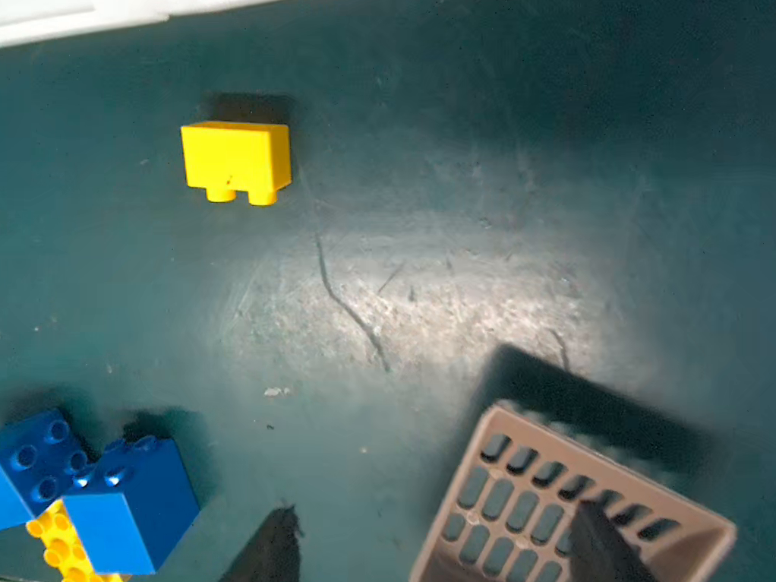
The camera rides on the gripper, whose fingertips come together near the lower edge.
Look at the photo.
Must the jaws be moved left so they line up with the yellow lego located at (235, 155)? (yes/no) yes
Project the fingertip-to-yellow lego located at (235, 155) vector onto the approach axis: how long is it? 10.2 cm
I'm the arm. In my wrist camera, how far is the yellow lego located at (235, 155) above or below where I'm pointing? up 3.8 cm
